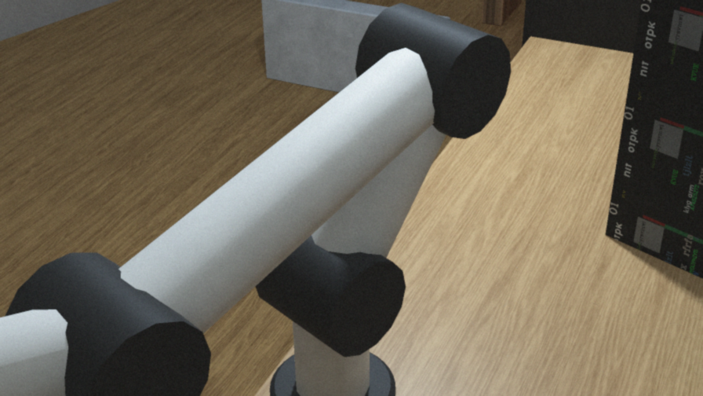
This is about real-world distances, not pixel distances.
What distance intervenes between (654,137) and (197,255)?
0.52 m

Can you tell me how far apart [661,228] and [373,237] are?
1.230 ft

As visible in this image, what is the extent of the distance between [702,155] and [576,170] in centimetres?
22.9

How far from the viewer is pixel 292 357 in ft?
2.56

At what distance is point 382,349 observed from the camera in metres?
0.84

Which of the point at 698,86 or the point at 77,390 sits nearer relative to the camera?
the point at 77,390

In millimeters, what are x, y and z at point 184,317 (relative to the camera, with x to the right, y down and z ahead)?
(-86, 62, 505)

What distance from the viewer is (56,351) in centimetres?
46.8

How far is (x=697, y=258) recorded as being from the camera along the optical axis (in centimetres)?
91.0

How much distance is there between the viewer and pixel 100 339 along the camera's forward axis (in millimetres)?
465

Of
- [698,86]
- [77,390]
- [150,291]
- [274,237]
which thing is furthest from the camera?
[698,86]

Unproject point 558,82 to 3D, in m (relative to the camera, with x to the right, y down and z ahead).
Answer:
(0.268, -0.149, 1.267)

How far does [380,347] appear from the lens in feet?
2.76

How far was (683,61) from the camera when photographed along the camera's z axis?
839 millimetres

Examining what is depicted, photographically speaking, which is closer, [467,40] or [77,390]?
[77,390]

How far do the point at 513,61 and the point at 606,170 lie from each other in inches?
11.49

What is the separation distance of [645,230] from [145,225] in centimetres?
141.7

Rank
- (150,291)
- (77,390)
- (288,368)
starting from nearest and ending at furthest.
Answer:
(77,390)
(150,291)
(288,368)

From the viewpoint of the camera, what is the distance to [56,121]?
2563 mm

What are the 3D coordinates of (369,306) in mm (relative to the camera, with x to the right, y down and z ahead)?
(12, 75, 678)

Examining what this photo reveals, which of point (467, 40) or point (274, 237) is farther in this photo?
point (467, 40)

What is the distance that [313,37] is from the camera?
262.2 cm

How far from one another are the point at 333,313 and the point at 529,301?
29.7 centimetres
